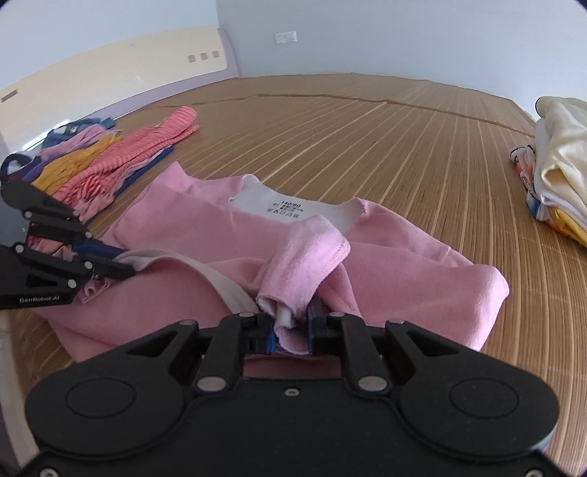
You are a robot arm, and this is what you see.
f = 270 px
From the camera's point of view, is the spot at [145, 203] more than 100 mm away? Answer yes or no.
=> yes
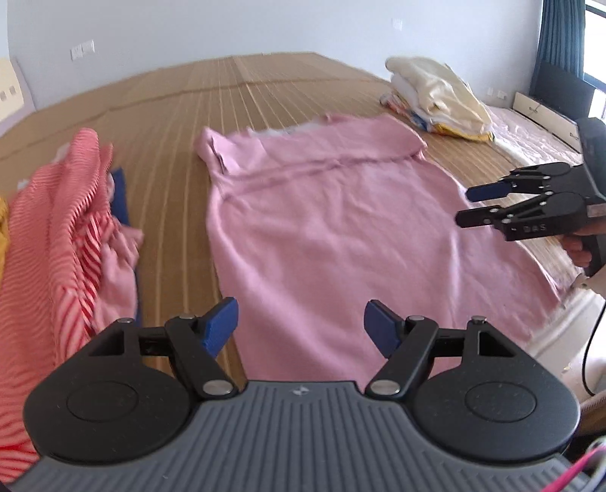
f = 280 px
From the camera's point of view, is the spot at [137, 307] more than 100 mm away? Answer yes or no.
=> yes
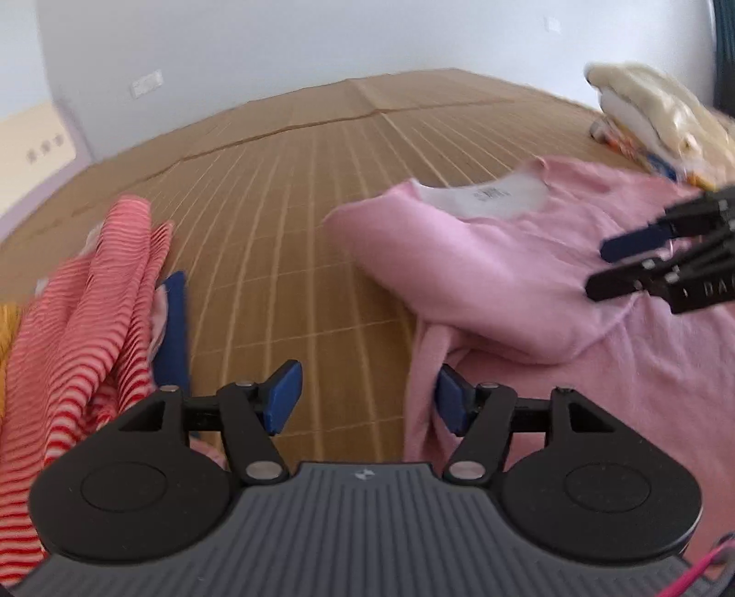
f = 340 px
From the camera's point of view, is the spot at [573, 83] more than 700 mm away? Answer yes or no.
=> yes
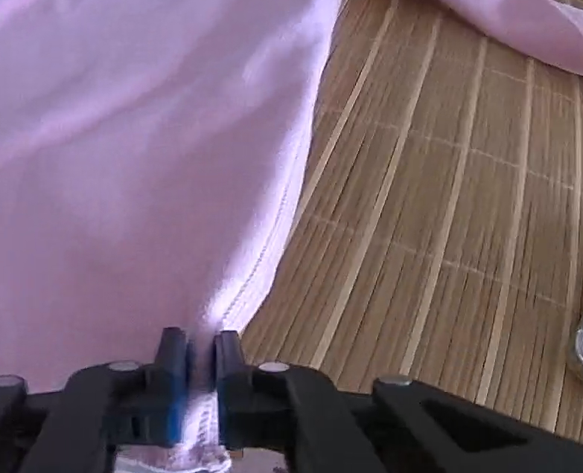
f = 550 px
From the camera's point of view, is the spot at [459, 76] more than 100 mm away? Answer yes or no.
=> yes
